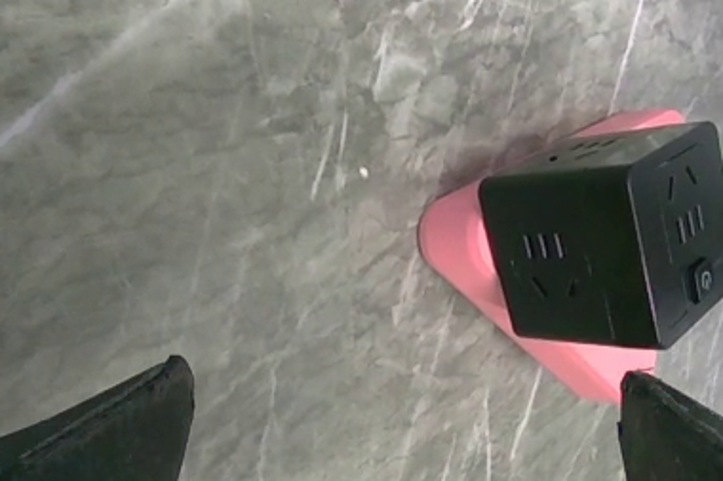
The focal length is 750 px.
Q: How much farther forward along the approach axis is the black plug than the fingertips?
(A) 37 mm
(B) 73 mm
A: (B)
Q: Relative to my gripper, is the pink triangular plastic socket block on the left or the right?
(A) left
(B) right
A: (B)
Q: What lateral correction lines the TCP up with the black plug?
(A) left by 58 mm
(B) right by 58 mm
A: (B)
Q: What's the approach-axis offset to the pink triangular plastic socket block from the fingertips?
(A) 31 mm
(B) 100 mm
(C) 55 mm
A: (B)
